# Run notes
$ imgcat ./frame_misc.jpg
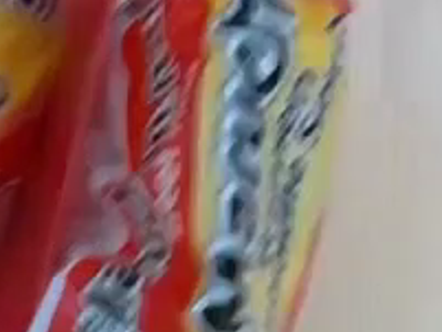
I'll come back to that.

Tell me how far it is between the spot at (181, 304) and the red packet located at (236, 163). 1.0 inches.
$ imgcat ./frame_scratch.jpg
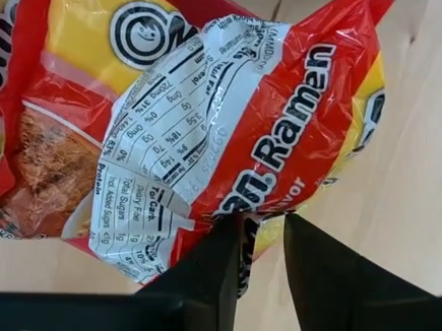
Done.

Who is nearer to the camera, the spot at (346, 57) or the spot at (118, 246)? The spot at (346, 57).
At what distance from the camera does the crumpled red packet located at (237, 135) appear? 3.5 inches.
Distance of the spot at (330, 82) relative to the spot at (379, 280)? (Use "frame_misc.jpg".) 4.2 inches.
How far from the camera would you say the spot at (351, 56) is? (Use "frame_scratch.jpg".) 3.3 inches.
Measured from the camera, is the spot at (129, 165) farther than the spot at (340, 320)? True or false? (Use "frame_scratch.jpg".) True.
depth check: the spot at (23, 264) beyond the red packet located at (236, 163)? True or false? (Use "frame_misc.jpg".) True.
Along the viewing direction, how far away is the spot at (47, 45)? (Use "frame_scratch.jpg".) 4.1 inches.
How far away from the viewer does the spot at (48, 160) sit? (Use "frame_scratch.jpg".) 4.6 inches.
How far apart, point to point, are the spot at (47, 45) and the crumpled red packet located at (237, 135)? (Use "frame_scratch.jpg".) 2.7 inches.
